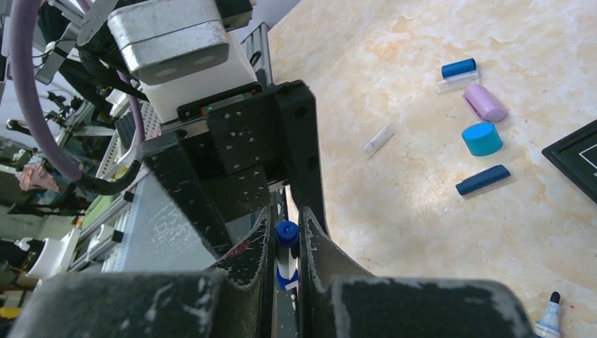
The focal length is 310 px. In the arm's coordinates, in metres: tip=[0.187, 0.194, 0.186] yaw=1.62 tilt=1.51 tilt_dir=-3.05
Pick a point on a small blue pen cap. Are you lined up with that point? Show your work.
Small blue pen cap: pixel (481, 139)
Going straight down, the gripper lands at: (419, 288)
Gap right in the picture ≈ 0.090 m
Gap up in the picture ≈ 0.103 m
Picture right, in the arm's axes = (cos(yaw), sin(yaw)) = (cos(1.62), sin(1.62)) = (-0.049, 0.999)
Picture up, in the arm's axes = (-sin(yaw), cos(yaw)) = (-0.999, -0.049)
Move = gap right * picture right + gap up * picture up = 0.090 * (-0.049, 0.999) + 0.103 * (-0.999, -0.049) = (-0.107, 0.085) m
New position = tip + move = (0.187, 0.194) + (-0.107, 0.085) = (0.080, 0.279) m
Distance to move = sqrt((-0.107)^2 + 0.085^2) = 0.137 m
Lined up (within 0.02 m)? 0.137 >= 0.02, so no
